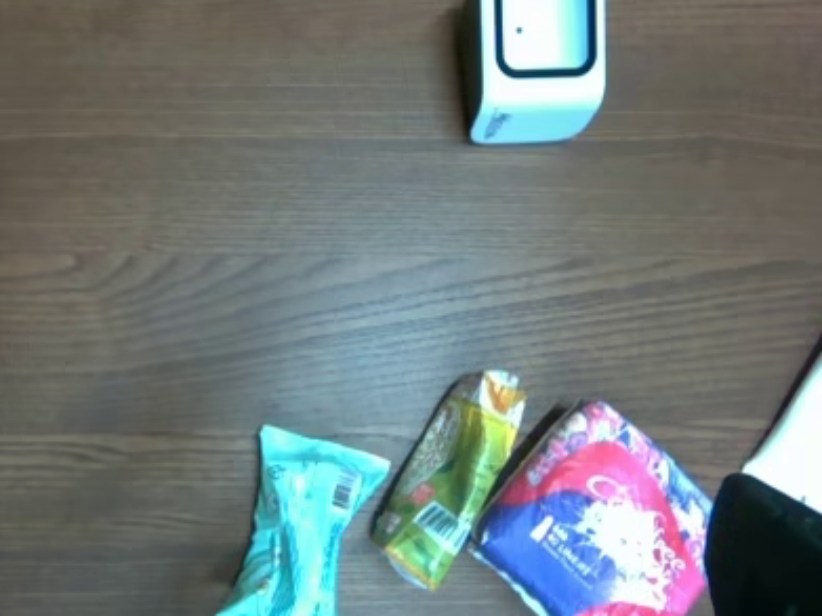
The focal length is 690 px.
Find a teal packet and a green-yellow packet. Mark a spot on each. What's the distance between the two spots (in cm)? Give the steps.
Teal packet: at (322, 478), depth ≈ 43.1 cm
Green-yellow packet: at (457, 459), depth ≈ 42.3 cm
Difference in the image plane ≈ 8.5 cm
Depth difference = 43.1 - 42.3 = 0.8 cm
Straight-line distance = √(difference in the image plane² + depth difference²) = √(8.5² + 0.8²) = 8.5 cm
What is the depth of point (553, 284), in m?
0.505
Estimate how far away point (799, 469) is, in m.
0.473
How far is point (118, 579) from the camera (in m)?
0.436
